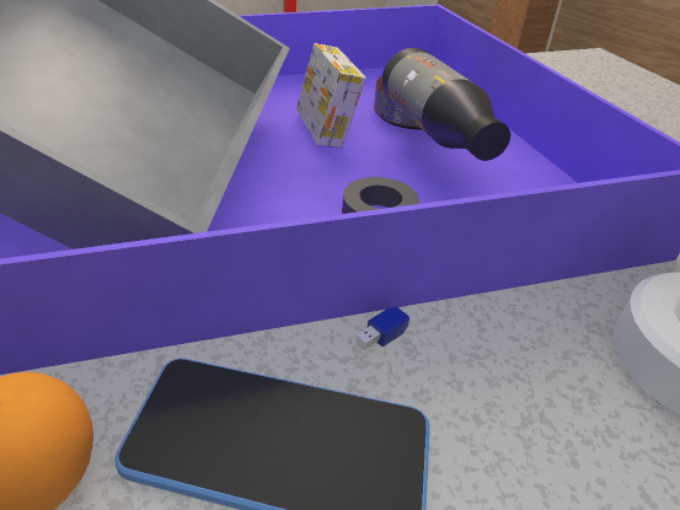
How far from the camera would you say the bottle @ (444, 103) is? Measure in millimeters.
415 millimeters
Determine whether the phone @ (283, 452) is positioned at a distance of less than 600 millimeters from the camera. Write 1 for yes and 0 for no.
1
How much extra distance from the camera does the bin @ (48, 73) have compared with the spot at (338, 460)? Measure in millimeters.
131 millimeters
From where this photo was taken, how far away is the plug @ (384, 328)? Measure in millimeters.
323 millimeters
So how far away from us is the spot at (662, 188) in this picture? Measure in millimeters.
360 millimeters
